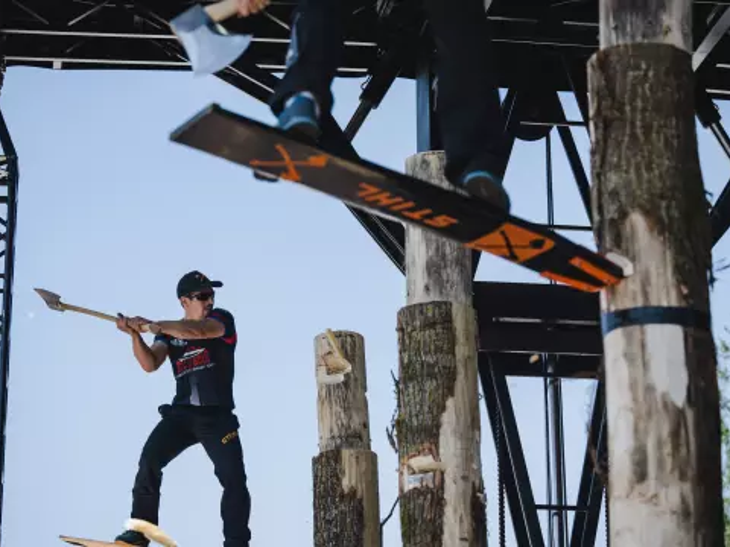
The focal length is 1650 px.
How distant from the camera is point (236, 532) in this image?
9517 mm

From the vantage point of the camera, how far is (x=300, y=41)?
563cm

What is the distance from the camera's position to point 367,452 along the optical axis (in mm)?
10688

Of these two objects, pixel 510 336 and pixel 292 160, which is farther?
pixel 510 336

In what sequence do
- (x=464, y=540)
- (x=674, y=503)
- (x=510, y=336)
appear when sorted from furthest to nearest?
(x=510, y=336), (x=464, y=540), (x=674, y=503)

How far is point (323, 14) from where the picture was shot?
5.70 meters

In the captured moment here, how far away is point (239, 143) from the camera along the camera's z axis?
17.0 ft

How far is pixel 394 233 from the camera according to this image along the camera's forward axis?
12.8 m

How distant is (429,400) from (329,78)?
153 inches

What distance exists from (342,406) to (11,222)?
18.1 feet

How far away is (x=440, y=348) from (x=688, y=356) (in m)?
3.96

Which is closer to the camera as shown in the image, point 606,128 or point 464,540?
point 606,128

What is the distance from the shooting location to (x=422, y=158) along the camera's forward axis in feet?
32.7

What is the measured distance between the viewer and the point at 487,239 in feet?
18.4

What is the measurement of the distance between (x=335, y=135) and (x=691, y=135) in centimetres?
478

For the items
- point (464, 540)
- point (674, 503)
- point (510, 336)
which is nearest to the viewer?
point (674, 503)

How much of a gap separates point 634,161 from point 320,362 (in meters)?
5.57

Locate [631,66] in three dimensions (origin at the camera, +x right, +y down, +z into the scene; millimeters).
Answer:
(916, -712, 5646)

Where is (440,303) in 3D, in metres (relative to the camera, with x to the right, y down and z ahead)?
(0.43, 0.17, 9.40)

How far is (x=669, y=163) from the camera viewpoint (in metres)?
5.56

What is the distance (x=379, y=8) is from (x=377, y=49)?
572mm

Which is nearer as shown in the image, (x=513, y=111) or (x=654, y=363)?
(x=654, y=363)

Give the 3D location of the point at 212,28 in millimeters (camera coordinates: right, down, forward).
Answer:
(-517, -830, 5576)
